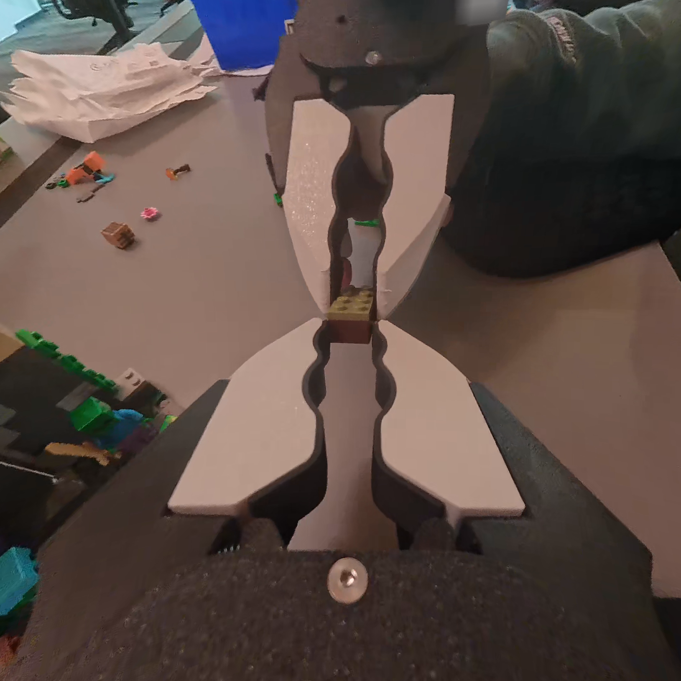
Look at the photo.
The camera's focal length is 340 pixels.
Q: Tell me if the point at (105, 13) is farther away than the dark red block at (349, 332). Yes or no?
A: yes
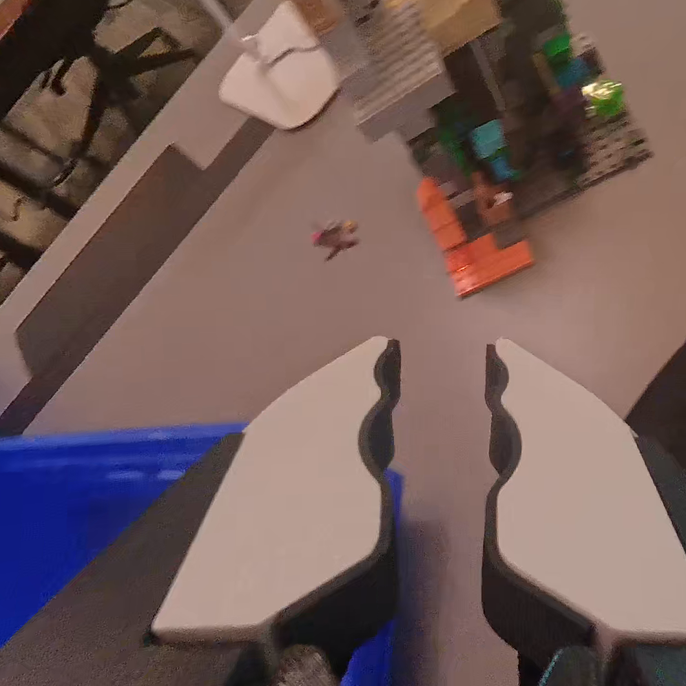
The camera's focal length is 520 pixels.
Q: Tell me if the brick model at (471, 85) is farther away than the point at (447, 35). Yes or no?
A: yes
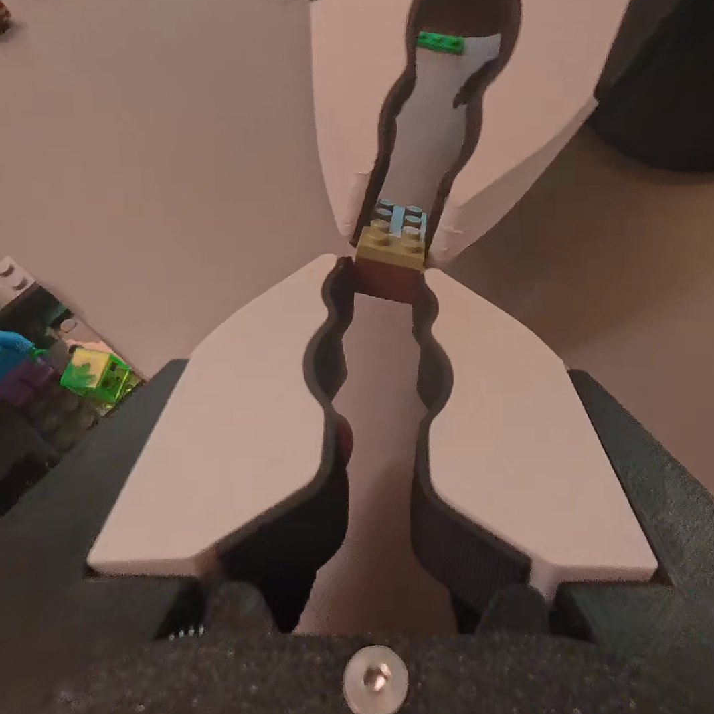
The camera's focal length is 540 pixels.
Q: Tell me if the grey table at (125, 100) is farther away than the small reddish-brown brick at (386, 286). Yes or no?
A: yes
